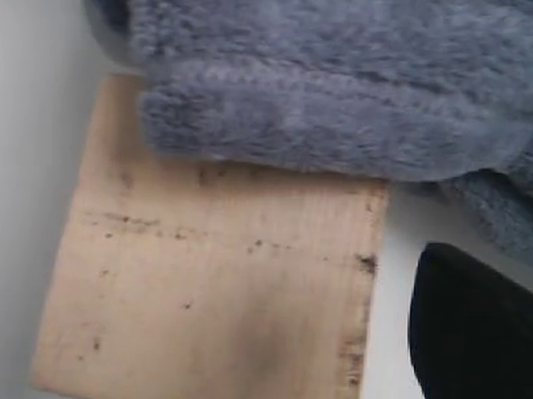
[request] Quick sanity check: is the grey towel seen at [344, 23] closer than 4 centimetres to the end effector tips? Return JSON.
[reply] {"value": false}
